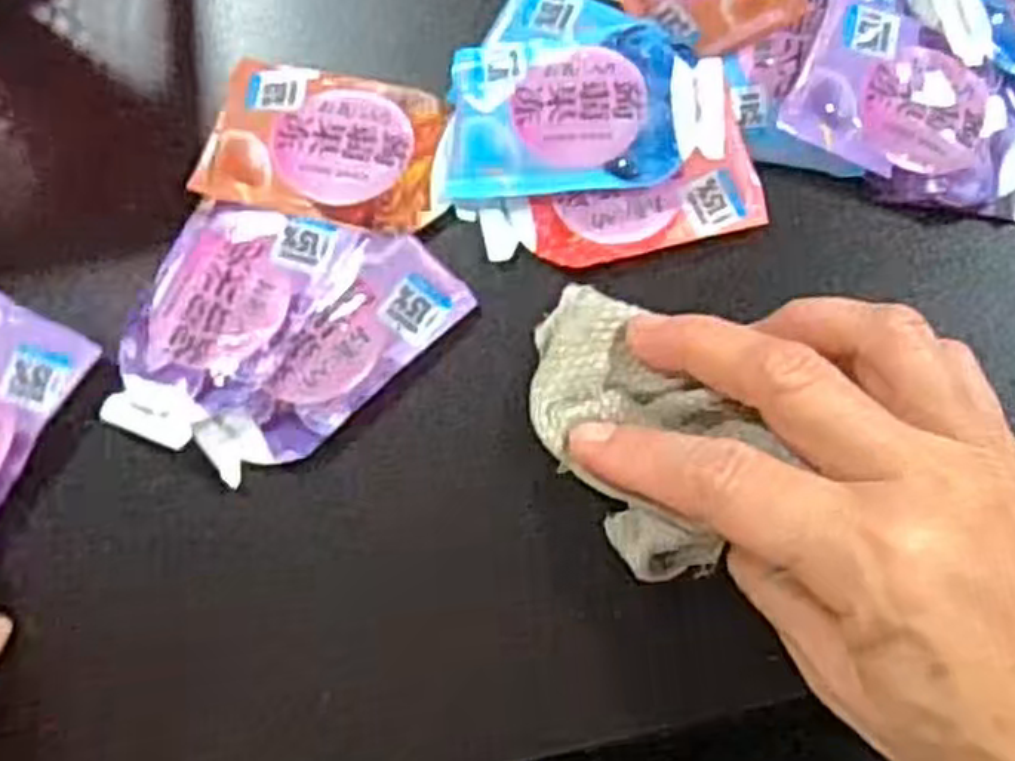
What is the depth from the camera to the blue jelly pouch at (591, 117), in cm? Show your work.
Edges: (447, 128), (707, 102)
Physical size across the line of sight ≈ 7.5 cm
Apparent size = sqrt((707 - 447)^2 + (128 - 102)^2) = 261 px
Focal length ≈ 1040 px
Depth = focal length * physical size / apparent size = 1040 * 7.5 / 261 = 29.9 cm
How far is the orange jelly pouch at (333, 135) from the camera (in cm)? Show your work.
Edges: (196, 163), (445, 208)
Physical size across the line of sight ≈ 7.3 cm
Apparent size = sqrt((445 - 196)^2 + (208 - 163)^2) = 253 px
Depth = focal length * physical size / apparent size = 1040 * 7.3 / 253 = 30.0 cm
